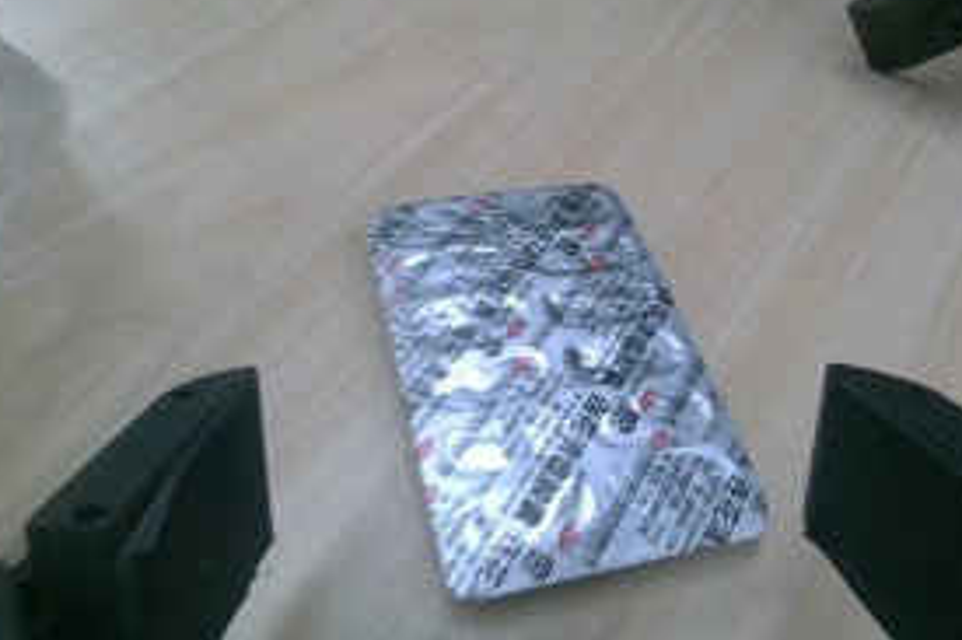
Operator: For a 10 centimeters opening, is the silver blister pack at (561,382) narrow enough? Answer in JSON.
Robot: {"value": true}
